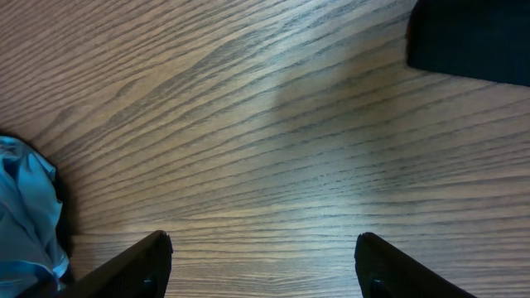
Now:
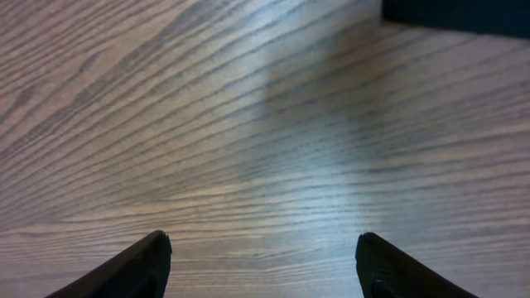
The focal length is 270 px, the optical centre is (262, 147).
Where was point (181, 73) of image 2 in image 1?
[211, 102]
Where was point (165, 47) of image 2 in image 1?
[198, 78]
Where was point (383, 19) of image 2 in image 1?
[407, 64]
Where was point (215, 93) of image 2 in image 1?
[242, 122]
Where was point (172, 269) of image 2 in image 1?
[186, 287]
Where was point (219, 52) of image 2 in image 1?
[248, 85]
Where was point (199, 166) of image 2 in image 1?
[222, 189]
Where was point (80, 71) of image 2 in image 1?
[117, 95]
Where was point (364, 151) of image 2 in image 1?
[384, 184]
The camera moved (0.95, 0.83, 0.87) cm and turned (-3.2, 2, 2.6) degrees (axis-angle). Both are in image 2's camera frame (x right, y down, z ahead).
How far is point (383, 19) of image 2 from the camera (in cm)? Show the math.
In image 1: (407, 64)
Lens distortion: small
With the camera's turn undone = (407, 64) rotated by (3.2, -2, -2.6) degrees = (394, 42)
Disparity in y = 42 - 19 = 23 px
Pixels from centre = 42 - 147 = -105 px
Depth = (focal length * move down - pixels from centre * move ahead) / disparity = (270 * 0.83 - (-105) * 0.87) / 23 = (224.1 - (-91.35)) / 23 = 315.45 / 23 = 13.7 cm
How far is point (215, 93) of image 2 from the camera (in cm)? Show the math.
In image 1: (242, 122)
Lens distortion: small
With the camera's turn undone = (242, 122) rotated by (3.2, -2, -2.6) degrees = (231, 108)
Disparity in x = 231 - 215 = 16 px
Pixels from centre = 231 - 262 = -31 px
Depth = (focal length * move right - pixels from centre * move ahead) / disparity = (270 * 0.95 - (-31) * 0.87) / 16 = (256.5 - (-26.97)) / 16 = 283.47 / 16 = 17.7 cm
